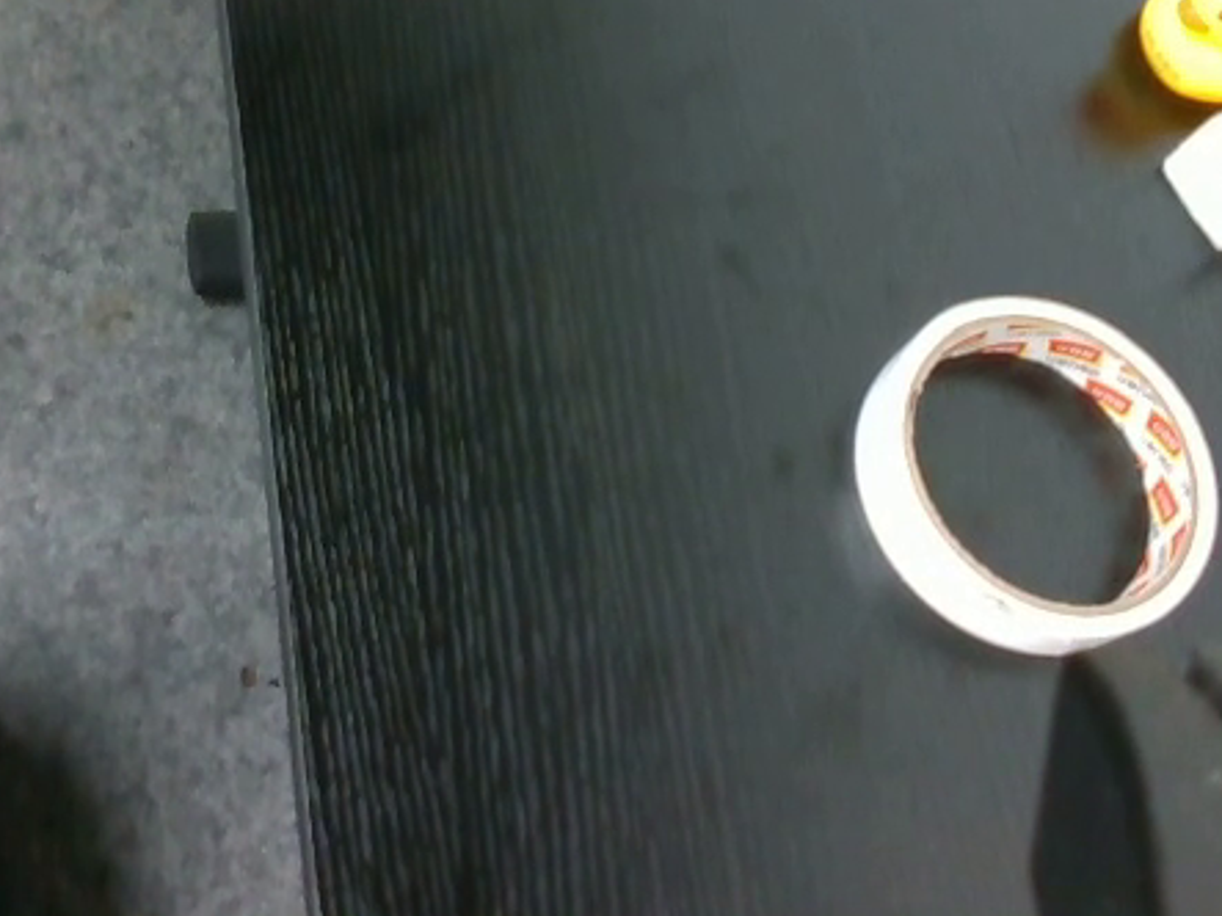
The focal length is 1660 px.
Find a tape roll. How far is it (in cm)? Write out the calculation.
Location: (1035, 475)
Opposite edges: (904, 347), (1168, 611)
Size in pixels = √((1168 − 904)² + (611 − 347)²) = 373 px
True size ≈ 9.1 cm
Distance = focal length × true size ÷ size in pixels = 1660 × 9.1 ÷ 373 = 40.5 cm
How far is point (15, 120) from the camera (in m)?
1.156
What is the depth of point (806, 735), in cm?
40.2
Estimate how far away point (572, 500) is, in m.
0.409
